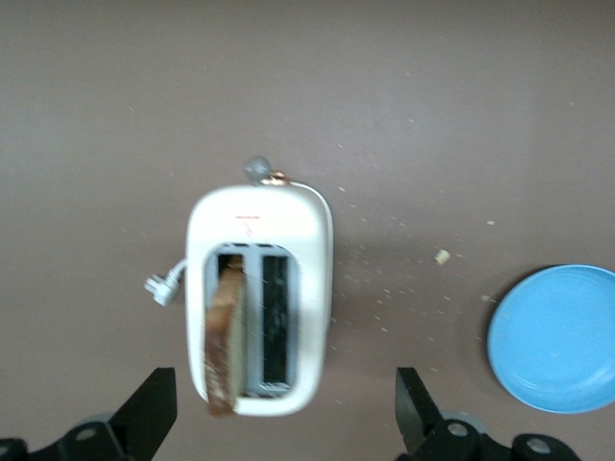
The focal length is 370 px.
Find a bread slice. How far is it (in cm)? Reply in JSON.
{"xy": [225, 317], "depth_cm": 28.3}
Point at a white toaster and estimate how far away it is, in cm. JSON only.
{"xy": [272, 221], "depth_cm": 33.2}
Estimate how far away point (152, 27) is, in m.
0.47
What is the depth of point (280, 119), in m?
0.48
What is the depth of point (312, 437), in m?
0.54
